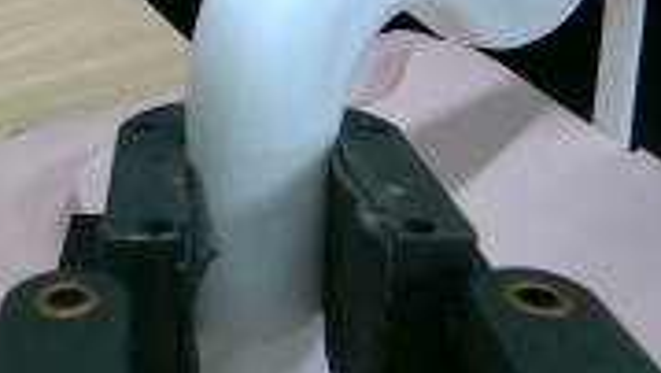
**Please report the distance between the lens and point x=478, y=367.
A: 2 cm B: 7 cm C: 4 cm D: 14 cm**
B

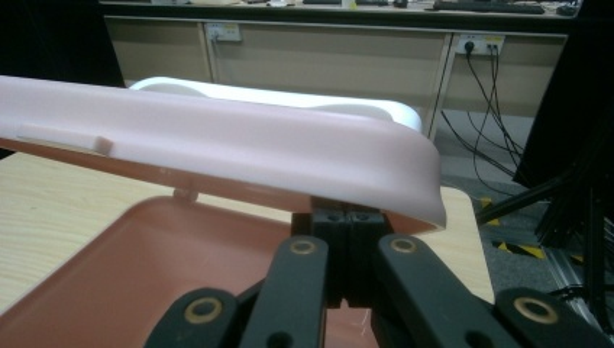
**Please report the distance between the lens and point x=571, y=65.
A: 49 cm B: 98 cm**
B

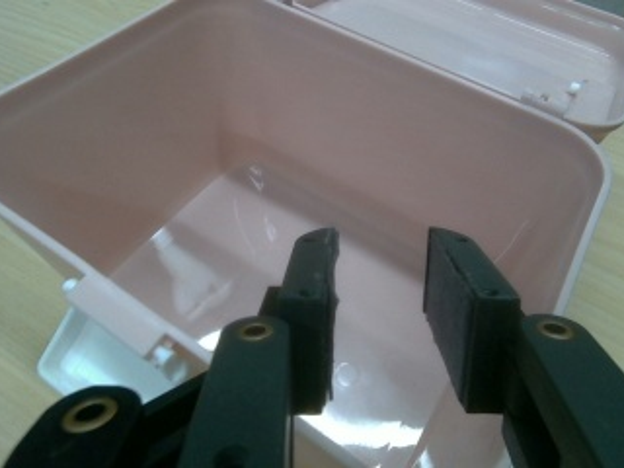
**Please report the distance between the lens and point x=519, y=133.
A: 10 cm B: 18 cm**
B

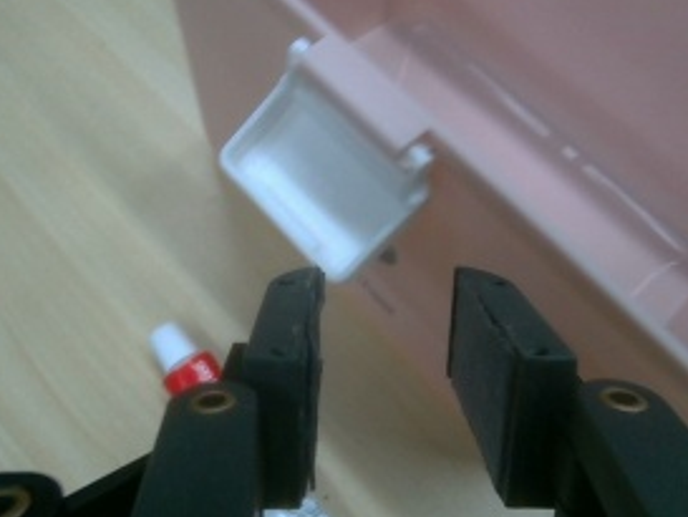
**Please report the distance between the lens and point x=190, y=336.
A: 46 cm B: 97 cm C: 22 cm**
C

